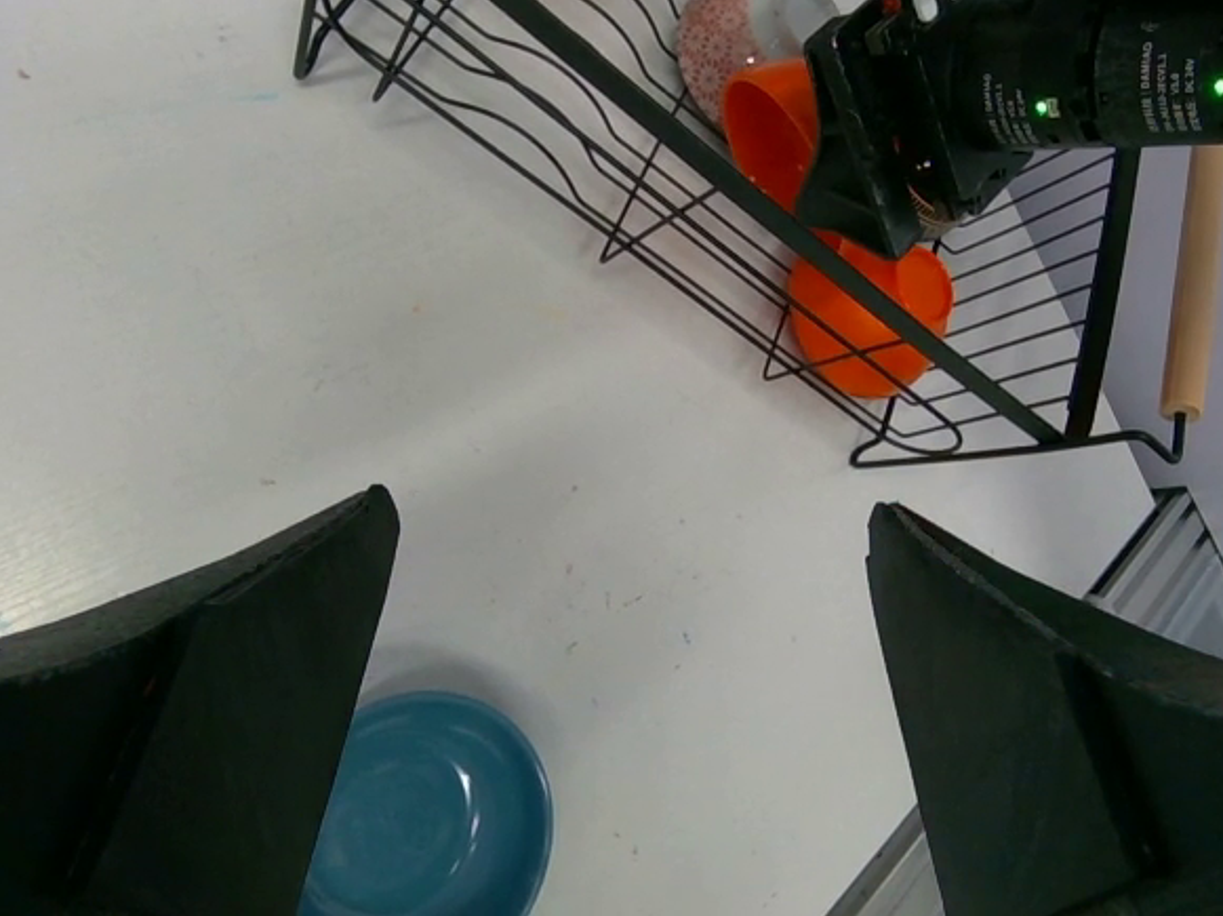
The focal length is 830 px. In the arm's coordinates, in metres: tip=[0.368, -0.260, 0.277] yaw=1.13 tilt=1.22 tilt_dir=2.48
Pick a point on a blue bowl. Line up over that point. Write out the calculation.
Blue bowl: pixel (438, 818)
Spot straight below the gripper: (349, 593)
Gap right in the picture ≈ 0.047 m
Gap up in the picture ≈ -0.095 m
Picture right, in the arm's axes = (cos(yaw), sin(yaw)) = (cos(1.13), sin(1.13)) = (0.427, 0.904)
Picture up, in the arm's axes = (-sin(yaw), cos(yaw)) = (-0.904, 0.427)
Move = gap right · picture right + gap up · picture up = 0.047 · (0.427, 0.904) + (-0.095) · (-0.904, 0.427) = (0.106, 0.002) m
Goal = tip + move = (0.368, -0.260) + (0.106, 0.002) = (0.474, -0.258) m
Distance to move = √(0.106² + 0.002²) = 0.106 m
Lined up already (within 0.02 m)? 0.106 ≥ 0.02, so no
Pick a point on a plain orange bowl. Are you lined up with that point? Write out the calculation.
Plain orange bowl: pixel (914, 281)
Spot straight below the gripper: (349, 593)
Gap right in the picture ≈ 0.288 m
Gap up in the picture ≈ 0.191 m
Picture right, in the arm's axes = (cos(yaw), sin(yaw)) = (cos(1.13), sin(1.13)) = (0.427, 0.904)
Picture up, in the arm's axes = (-sin(yaw), cos(yaw)) = (-0.904, 0.427)
Move = gap right · picture right + gap up · picture up = 0.288 · (0.427, 0.904) + 0.191 · (-0.904, 0.427) = (-0.050, 0.342) m
Goal = tip + move = (0.368, -0.260) + (-0.050, 0.342) = (0.318, 0.082) m
Distance to move = √((-0.050)² + 0.342²) = 0.346 m
Lined up (within 0.02 m)? 0.346 ≥ 0.02, so no
